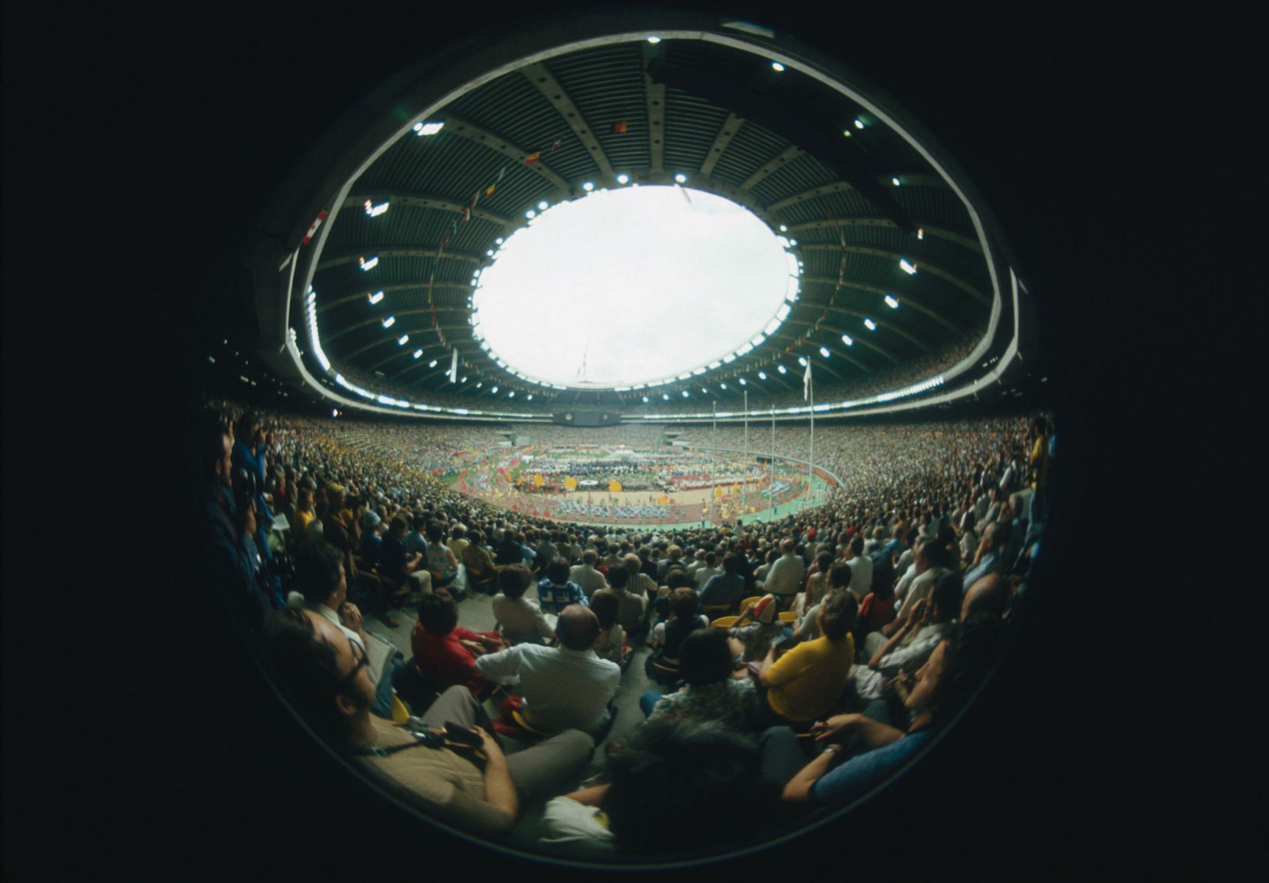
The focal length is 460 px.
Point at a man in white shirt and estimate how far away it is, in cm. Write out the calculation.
Location: (561, 677)
Endpoints: (481, 656), (611, 699)
Size in the image = √((611 - 481)² + (699 - 656)²) = 137 px
True size ≈ 57.2 cm
Distance from the camera = focal length · true size / size in the image = 460 · 57.2 / 137 = 192.1 cm
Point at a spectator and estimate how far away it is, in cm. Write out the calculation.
Location: (406, 753)
Endpoints: (267, 646), (543, 798)
Size in the image = √((543 - 267)² + (798 - 646)²) = 315 px
True size ≈ 108.1 cm
Distance from the camera = focal length · true size / size in the image = 460 · 108.1 / 315 = 157.9 cm
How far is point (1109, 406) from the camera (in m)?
1.358
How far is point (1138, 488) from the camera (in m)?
1.362
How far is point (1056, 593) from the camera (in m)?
1.420
